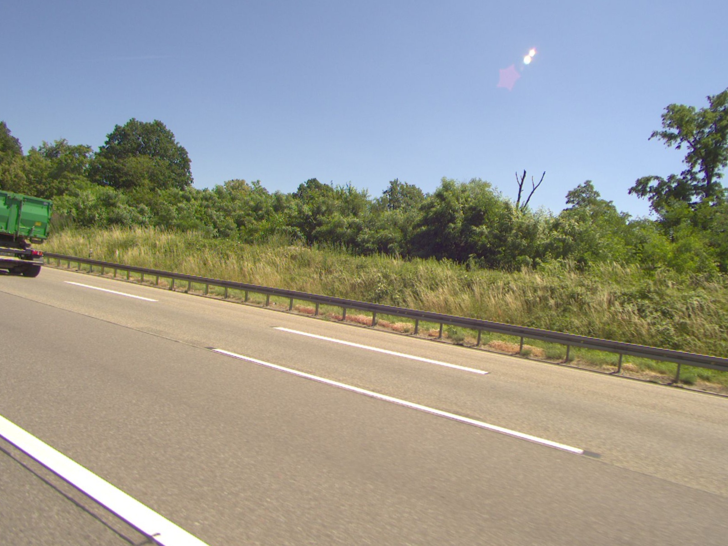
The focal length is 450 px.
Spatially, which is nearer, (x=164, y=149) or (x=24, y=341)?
(x=24, y=341)

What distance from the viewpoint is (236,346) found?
28.8ft

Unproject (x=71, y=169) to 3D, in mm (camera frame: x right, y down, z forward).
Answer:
(-42811, -14519, 68829)

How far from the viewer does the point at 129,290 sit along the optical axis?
63.7ft

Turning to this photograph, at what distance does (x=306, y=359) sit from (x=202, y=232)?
100 ft

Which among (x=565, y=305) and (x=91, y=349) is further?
(x=565, y=305)

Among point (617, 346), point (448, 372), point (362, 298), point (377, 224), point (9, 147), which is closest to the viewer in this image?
point (448, 372)

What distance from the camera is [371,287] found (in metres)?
19.3

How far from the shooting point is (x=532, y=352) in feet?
42.8

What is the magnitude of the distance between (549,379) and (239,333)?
7.12 meters

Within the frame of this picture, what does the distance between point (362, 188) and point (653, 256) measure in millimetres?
20510

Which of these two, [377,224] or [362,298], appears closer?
[362,298]

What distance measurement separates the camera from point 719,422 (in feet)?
23.6

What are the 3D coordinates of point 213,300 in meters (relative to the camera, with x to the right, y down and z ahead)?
(-6.57, 1.15, 20.06)

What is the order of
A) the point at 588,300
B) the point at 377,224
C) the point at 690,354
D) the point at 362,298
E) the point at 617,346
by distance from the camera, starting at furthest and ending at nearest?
the point at 377,224 → the point at 362,298 → the point at 588,300 → the point at 617,346 → the point at 690,354

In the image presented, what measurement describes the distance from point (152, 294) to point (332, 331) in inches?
383

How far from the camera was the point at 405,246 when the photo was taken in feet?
93.1

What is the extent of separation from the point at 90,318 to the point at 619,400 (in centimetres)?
1097

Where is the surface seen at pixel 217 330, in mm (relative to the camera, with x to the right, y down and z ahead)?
(-3452, 1298, 10787)

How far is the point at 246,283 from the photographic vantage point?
2259 cm

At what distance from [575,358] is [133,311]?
12344mm

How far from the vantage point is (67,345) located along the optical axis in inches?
280

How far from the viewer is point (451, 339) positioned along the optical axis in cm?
1459
